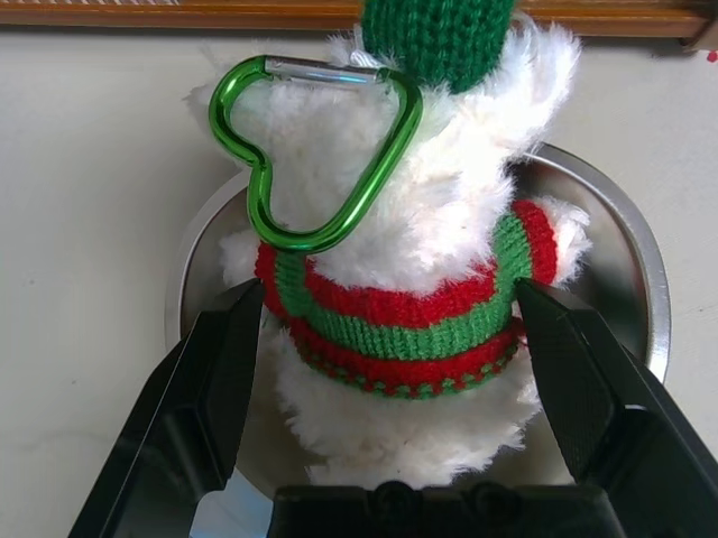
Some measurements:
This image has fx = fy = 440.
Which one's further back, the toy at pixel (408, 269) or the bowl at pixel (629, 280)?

the bowl

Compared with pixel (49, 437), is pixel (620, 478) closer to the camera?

yes

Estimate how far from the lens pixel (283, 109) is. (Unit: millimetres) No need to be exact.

88mm

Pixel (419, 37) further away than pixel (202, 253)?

no

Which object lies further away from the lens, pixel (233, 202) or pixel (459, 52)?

pixel (233, 202)

